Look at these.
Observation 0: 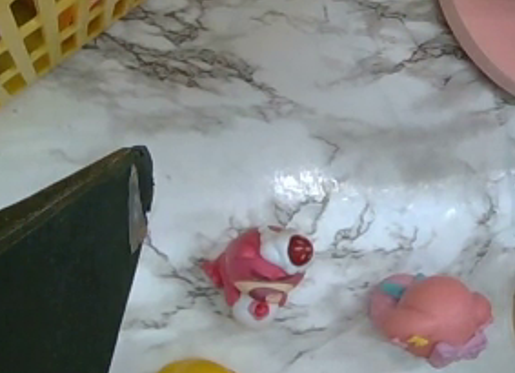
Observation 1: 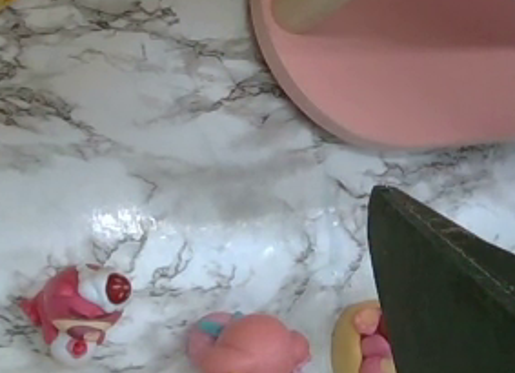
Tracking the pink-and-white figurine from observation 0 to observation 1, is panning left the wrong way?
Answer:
no
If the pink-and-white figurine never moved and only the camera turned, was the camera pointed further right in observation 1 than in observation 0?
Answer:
yes
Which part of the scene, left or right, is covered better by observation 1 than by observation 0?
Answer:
right
